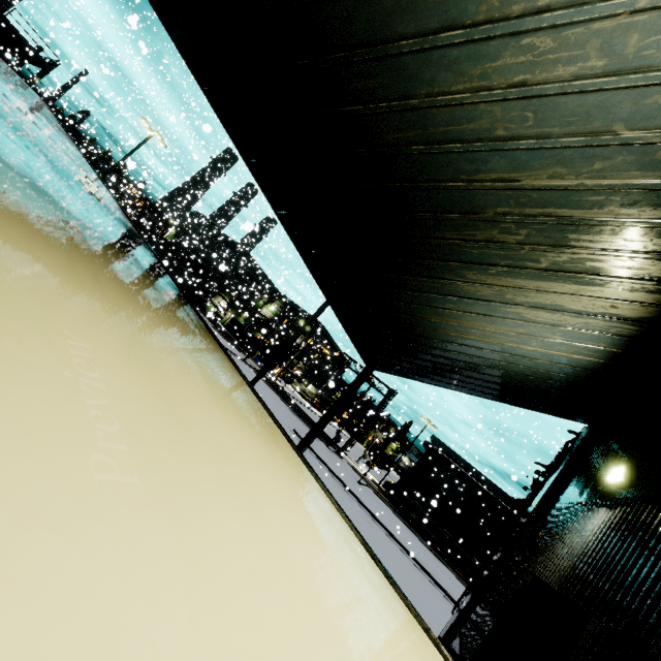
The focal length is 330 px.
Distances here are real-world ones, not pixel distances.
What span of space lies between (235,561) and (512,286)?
525cm

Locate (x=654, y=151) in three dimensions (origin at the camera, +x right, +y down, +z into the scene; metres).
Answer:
(2.78, -1.54, 2.83)

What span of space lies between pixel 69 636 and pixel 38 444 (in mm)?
377

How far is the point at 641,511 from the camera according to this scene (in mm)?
3723

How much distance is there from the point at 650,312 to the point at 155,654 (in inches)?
240

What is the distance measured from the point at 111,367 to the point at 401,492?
130 feet

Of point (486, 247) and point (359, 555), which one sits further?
point (486, 247)

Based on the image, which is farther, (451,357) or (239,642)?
(451,357)

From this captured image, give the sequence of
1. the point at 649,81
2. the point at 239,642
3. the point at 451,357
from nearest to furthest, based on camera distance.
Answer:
the point at 239,642 < the point at 649,81 < the point at 451,357

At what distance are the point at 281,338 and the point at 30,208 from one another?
71.9 meters

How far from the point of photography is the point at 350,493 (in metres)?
22.9

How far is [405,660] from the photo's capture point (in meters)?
1.33

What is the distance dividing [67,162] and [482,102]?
4853 millimetres

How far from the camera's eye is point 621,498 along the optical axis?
4.45 m

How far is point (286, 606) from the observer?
967 millimetres

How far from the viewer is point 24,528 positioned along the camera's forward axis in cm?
55

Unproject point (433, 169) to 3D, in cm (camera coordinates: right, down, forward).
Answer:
(117, -183, 376)

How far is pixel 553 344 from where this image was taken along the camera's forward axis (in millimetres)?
6000

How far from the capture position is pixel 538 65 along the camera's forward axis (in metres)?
2.61

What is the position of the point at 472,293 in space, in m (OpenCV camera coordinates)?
(2.38, -0.61, 5.54)

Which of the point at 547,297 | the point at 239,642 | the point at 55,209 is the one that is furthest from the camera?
the point at 547,297

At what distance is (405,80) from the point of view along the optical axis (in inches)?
120
